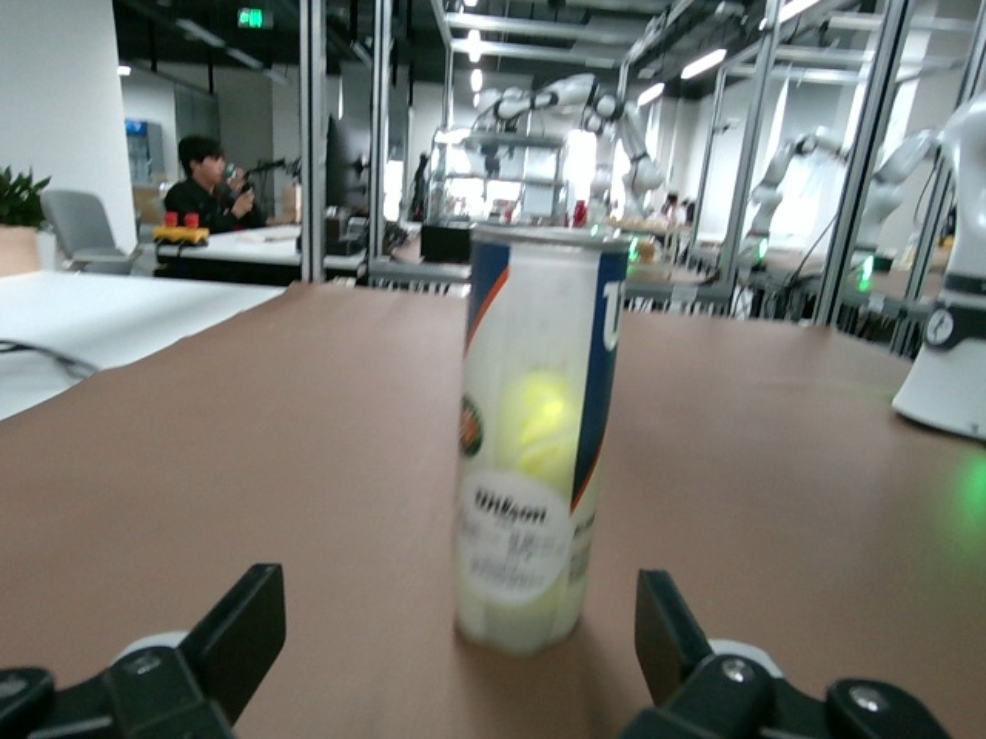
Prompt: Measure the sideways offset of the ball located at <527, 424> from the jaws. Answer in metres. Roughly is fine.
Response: 0.02 m right

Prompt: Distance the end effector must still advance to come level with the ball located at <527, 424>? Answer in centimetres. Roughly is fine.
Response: 11 cm

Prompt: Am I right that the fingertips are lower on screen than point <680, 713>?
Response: no

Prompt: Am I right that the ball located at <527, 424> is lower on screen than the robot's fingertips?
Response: no

